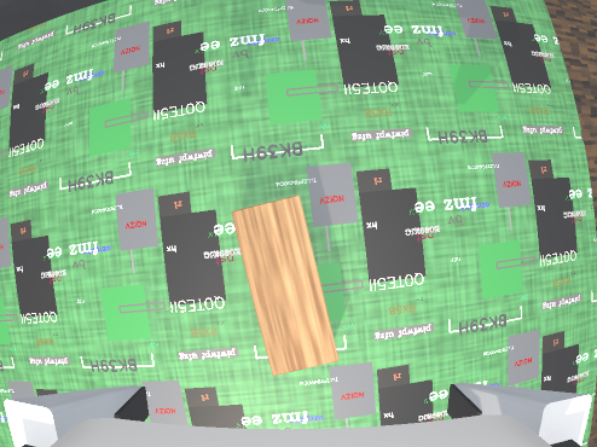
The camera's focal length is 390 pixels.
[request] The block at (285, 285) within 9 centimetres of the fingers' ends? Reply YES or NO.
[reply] NO
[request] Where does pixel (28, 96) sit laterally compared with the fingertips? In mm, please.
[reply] 252 millimetres to the left
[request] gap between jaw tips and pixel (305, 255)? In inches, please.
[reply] approximately 5.0 inches
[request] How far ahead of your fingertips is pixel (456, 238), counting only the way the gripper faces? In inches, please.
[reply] approximately 6.5 inches
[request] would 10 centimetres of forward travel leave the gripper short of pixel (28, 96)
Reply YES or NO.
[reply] YES
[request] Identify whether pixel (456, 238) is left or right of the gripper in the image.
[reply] right
